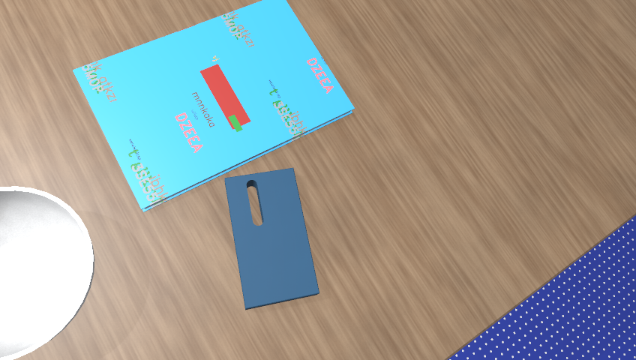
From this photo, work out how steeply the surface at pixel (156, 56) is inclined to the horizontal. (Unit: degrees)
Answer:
0
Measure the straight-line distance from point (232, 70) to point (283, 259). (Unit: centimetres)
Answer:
17
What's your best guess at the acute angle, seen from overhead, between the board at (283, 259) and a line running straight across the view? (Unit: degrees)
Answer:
78
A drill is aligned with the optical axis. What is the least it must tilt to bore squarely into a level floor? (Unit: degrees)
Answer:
21
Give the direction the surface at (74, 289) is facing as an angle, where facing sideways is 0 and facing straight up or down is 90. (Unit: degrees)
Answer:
45
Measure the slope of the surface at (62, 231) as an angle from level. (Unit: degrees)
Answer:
49
